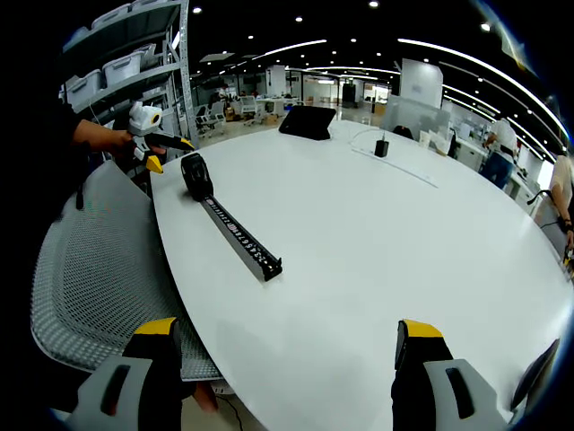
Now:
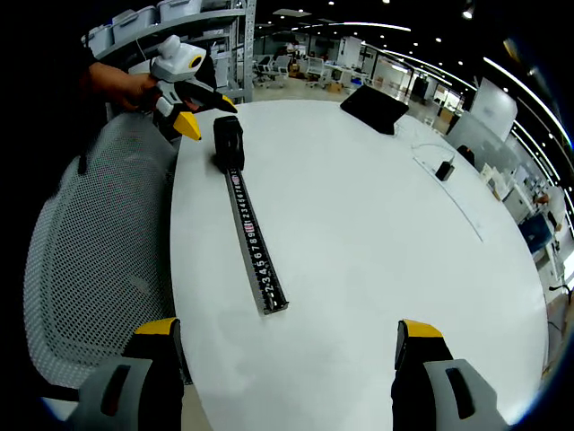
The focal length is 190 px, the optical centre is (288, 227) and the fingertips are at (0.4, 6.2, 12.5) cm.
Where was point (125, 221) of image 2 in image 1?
[121, 244]
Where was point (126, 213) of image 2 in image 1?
[121, 238]
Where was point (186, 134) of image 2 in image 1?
[155, 171]
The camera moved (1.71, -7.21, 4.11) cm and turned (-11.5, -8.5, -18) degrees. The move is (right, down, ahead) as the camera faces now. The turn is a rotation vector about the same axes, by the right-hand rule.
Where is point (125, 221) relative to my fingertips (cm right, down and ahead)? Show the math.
Same point in image 1: (121, 244)
Lens distortion: too large to triangulate
Depth by eye ≈ 18.1 cm
Right of the camera ≈ -21.5 cm
Down from the camera ≈ -0.8 cm
From the fingertips = (right, down, depth) - fingertips = (-21.5, -0.8, 18.1) - (0.4, 6.2, 12.5) = (-21.9, -7.0, 5.6) cm
If I closed now, would that point be between the fingertips? no
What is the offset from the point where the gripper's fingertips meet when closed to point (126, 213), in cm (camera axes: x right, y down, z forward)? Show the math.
Same point in image 1: (121, 238)
Lens distortion: too large to triangulate
Depth by eye ≈ 18.8 cm
Right of the camera ≈ -21.9 cm
Down from the camera ≈ -2.0 cm
From the fingertips = (right, down, depth) - fingertips = (-21.9, -2.0, 18.8) - (0.4, 6.2, 12.5) = (-22.3, -8.2, 6.3) cm
If I closed now, would that point be between the fingertips? no
